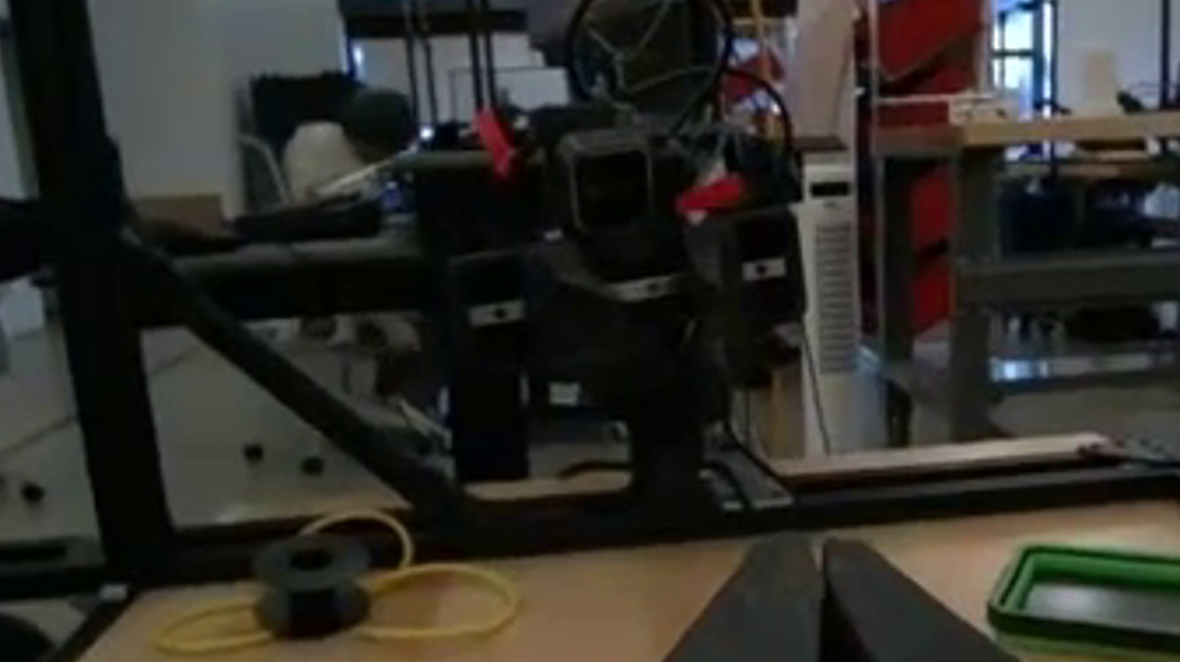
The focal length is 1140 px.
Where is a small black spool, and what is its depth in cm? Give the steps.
Position in the image: (313, 600)
Opposite edges: (260, 588), (362, 588)
Apparent size = 362 − 260 = 102 px
Real size ≈ 5.6 cm
Depth = focal length × real size / apparent size = 1140 × 5.6 / 102 = 62.6 cm
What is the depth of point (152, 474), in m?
0.751
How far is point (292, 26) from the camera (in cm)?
517.6
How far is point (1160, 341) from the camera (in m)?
3.335
